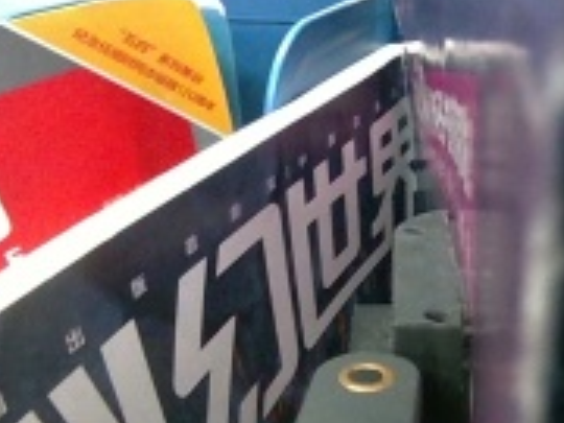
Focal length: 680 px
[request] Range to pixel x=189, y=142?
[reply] Approximately 9in
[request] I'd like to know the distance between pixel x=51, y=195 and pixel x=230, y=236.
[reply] Approximately 4in
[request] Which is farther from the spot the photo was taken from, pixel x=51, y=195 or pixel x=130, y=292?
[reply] Pixel x=51, y=195
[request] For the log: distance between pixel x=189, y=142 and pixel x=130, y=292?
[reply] Approximately 5in
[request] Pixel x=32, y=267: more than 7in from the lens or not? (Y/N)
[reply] N
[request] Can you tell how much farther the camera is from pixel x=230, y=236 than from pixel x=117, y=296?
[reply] Approximately 1in
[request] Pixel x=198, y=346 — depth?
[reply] Approximately 5in
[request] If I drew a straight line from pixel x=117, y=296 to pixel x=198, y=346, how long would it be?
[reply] Approximately 1in
